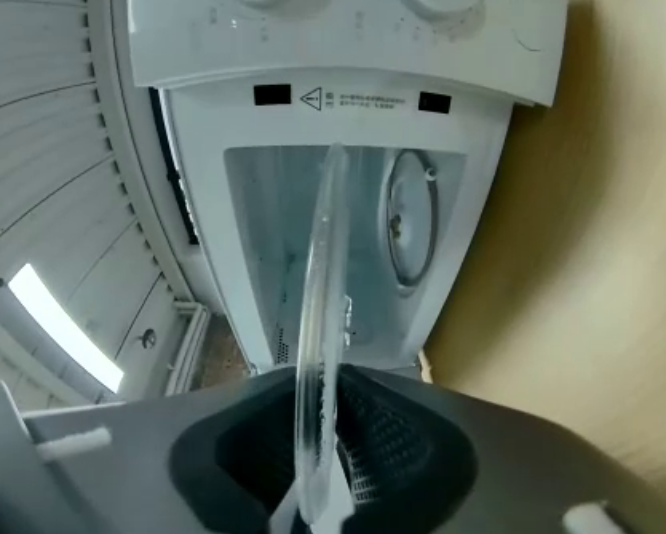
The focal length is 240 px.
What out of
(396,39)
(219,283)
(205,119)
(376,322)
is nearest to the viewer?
(396,39)

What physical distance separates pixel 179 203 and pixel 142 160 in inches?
26.44

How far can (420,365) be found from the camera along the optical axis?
319mm

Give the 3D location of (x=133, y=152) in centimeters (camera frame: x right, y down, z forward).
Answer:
(-188.1, -104.8, 174.0)

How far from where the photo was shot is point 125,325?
76.19 inches

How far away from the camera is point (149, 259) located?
236.5 centimetres

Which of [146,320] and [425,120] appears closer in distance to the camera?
[425,120]

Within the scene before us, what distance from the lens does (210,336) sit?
3039mm

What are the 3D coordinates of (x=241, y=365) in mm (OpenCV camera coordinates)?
(-1124, 1228, 2800)

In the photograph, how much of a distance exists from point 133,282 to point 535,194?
2967 millimetres

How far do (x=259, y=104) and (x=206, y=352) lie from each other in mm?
3404

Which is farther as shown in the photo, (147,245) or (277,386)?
(147,245)

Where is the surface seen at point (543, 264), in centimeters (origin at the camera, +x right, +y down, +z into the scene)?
(15.1, 0.0, 14.1)

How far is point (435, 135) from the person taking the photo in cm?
14.3

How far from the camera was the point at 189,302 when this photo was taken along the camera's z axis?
3.01 metres

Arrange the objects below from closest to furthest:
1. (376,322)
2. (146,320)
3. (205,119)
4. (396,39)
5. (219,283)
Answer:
1. (396,39)
2. (205,119)
3. (219,283)
4. (376,322)
5. (146,320)

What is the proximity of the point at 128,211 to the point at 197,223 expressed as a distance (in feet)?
8.99

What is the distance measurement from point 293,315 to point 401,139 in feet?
1.07

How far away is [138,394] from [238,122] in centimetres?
304.5

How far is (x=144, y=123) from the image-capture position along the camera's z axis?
1.76 metres

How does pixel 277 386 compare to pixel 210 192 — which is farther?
pixel 210 192

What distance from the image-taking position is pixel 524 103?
0.385 ft

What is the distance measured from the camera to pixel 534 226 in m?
0.15
